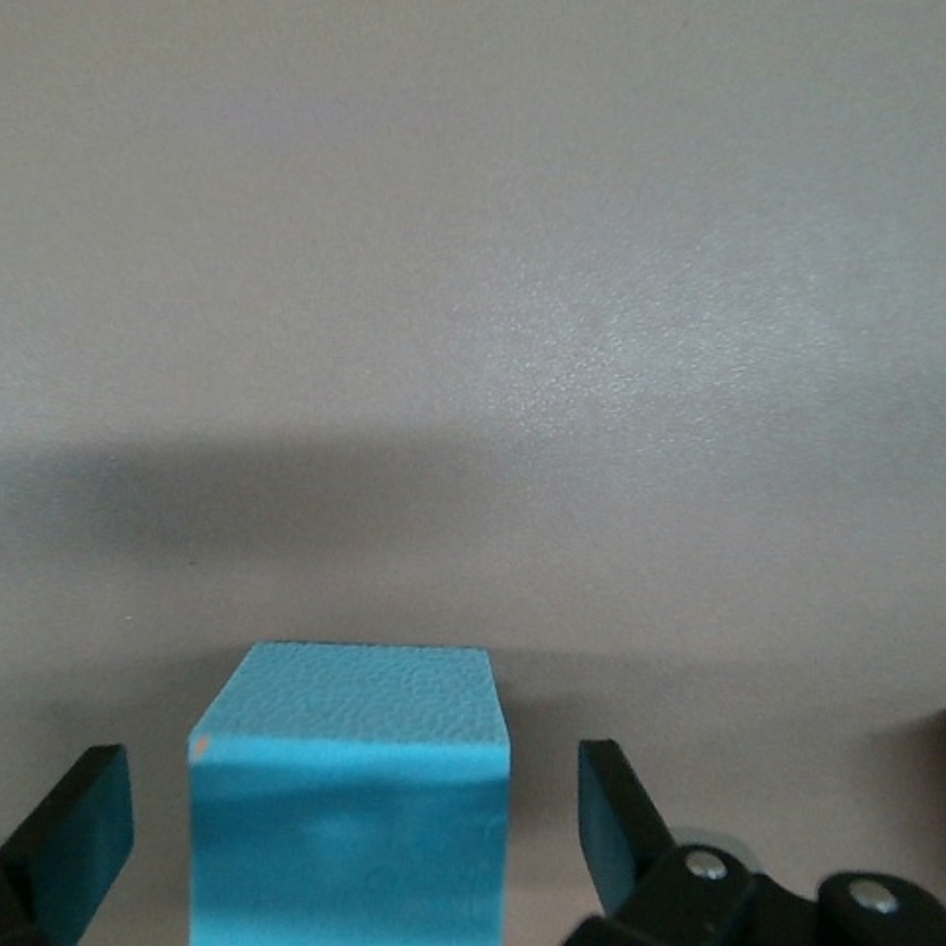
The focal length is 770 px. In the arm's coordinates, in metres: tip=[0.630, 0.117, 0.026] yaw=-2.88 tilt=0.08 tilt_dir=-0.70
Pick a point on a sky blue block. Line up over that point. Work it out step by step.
Sky blue block: at (349, 789)
Where the gripper would land: (356, 753)
Offset right in the image ≈ 0.002 m
Offset up in the image ≈ 0.006 m (measured parallel to the ground, though from here the point appears below the landing spot)
Image right, in the arm's axes = (cos(yaw), sin(yaw)) = (cos(-2.88), sin(-2.88)) = (-0.966, -0.259)
Image up, in the arm's axes = (-sin(yaw), cos(yaw)) = (0.259, -0.966)
Move = offset right × image right + offset up × image up = 0.002 × (-0.966, -0.259) + 0.006 × (0.259, -0.966) = (0.000, -0.006) m
New position = tip + move = (0.630, 0.117) + (0.000, -0.006) = (0.630, 0.111) m
Distance to move = √(0.000² + (-0.006)²) = 0.006 m
Already lined up (within 0.02 m)? 0.006 < 0.02, so yes
